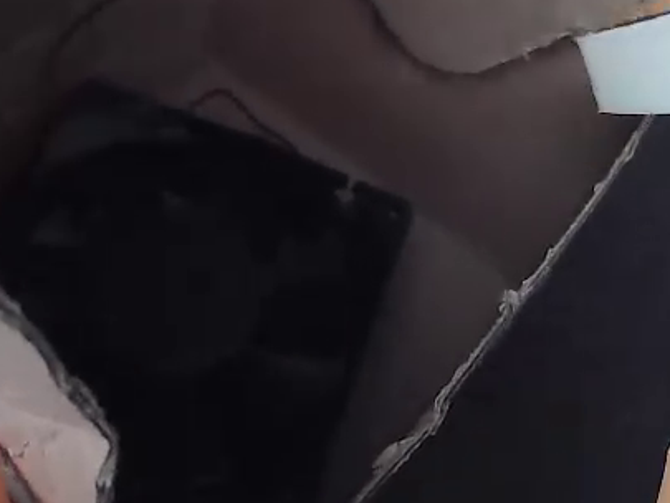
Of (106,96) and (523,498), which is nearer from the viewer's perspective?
(523,498)

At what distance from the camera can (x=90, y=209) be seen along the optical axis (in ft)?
0.795

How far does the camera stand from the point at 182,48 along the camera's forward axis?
279 mm

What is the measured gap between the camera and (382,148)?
276 mm

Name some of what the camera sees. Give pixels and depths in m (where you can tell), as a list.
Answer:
- mat (624, 328): 0.263 m
- fan (202, 346)

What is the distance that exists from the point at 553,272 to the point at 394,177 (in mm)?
56

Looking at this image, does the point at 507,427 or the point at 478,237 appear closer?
the point at 507,427

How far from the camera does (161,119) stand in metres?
0.263

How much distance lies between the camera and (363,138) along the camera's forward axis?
0.277 m

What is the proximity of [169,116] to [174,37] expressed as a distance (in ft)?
0.095

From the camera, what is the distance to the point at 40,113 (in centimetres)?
25.3

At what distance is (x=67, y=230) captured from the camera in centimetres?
23.8

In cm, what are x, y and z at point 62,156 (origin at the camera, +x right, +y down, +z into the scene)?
(-7.8, -2.8, 24.9)

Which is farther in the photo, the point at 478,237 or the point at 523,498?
the point at 478,237

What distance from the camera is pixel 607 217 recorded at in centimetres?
28.5

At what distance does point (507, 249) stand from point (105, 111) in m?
0.127

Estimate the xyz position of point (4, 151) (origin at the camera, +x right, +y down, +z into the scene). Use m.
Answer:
(-0.095, -0.030, 0.246)

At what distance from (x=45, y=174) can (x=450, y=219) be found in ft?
0.393
